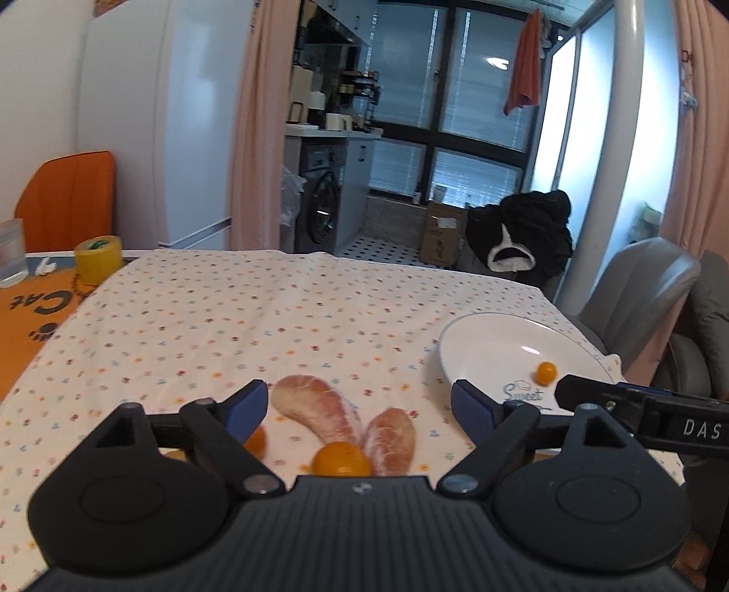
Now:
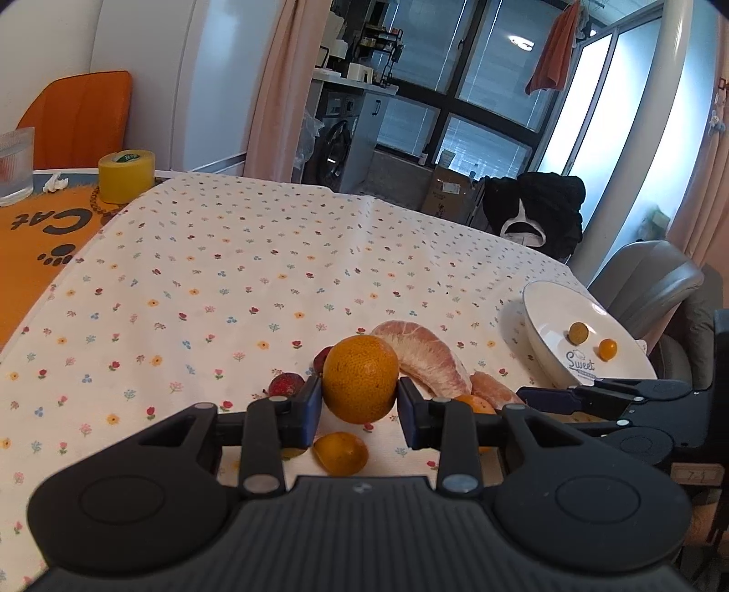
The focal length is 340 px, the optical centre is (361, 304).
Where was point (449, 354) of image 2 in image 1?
[340, 403]
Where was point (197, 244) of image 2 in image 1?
[148, 319]
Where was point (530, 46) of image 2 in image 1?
[506, 64]
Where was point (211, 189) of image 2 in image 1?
[170, 265]
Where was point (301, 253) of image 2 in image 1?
[233, 319]
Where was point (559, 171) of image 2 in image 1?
[547, 187]
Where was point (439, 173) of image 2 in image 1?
[433, 210]
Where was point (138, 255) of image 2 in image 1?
[99, 332]
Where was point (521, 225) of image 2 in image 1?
[508, 251]
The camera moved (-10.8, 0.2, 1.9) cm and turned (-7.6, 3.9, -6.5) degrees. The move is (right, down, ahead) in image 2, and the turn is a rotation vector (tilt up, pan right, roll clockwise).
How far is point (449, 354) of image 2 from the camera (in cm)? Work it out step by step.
Match in image 1: (340, 403)
Lens distortion: small
Corrected for the turn = (340, 403) rotated by (7.6, -3.9, 6.5) degrees = (309, 352)
Shift in x = 309 - 449 = -140 px
Pixels from centre = 309 - 361 = -52 px
Depth = (focal length · move right - pixels from centre · move ahead) / shift = (340 · (-10.8) - (-52) · 1.9) / (-140) = (-3672 - (-98.8)) / (-140) = -3573.2 / (-140) = 25.5 cm
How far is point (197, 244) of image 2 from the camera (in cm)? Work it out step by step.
Match in image 1: (148, 319)
Lens distortion: too large to triangulate
Depth by eye ≈ 29.7 cm
